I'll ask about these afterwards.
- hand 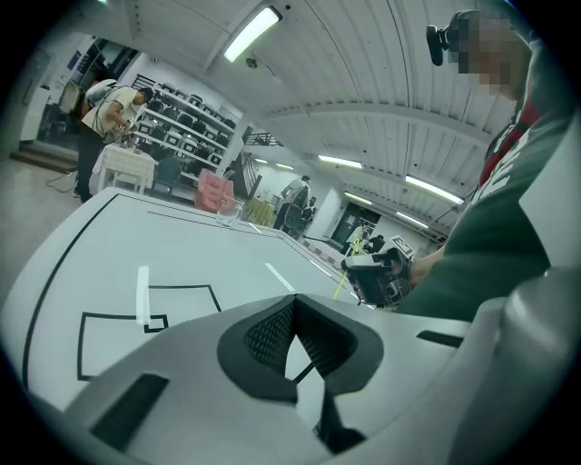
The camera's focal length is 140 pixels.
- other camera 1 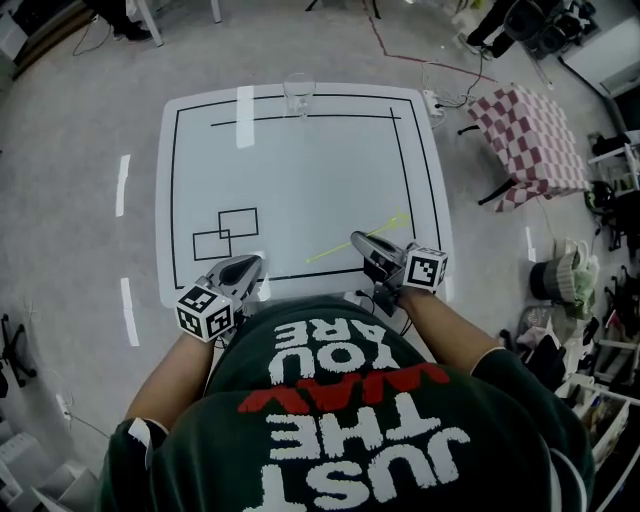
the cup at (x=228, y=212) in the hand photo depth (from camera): 44 cm
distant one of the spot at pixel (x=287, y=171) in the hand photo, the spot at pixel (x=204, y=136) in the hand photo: The spot at pixel (x=287, y=171) in the hand photo
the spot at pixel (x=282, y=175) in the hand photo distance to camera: 493 cm
